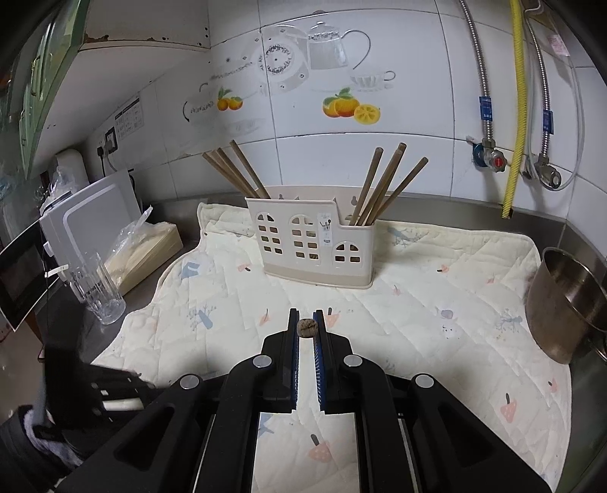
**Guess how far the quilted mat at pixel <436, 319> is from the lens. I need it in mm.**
277

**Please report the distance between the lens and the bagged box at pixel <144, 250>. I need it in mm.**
465

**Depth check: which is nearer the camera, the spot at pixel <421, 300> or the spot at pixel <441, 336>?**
spot at pixel <441, 336>

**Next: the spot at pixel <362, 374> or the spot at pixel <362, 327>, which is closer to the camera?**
spot at pixel <362, 374>

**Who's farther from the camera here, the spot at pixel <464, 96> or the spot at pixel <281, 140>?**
spot at pixel <281, 140>

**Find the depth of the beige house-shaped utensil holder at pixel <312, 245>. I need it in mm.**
339

